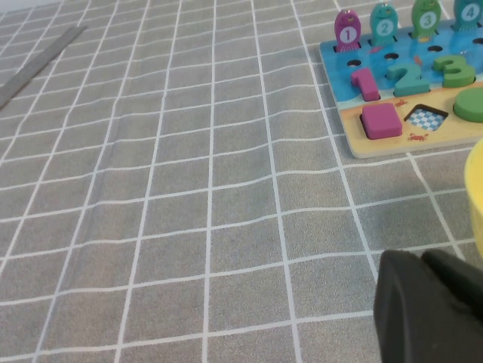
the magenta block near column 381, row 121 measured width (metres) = 0.025
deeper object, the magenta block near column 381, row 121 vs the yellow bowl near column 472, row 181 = magenta block
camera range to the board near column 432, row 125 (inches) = 13.1
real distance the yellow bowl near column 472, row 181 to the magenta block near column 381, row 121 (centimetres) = 10.9
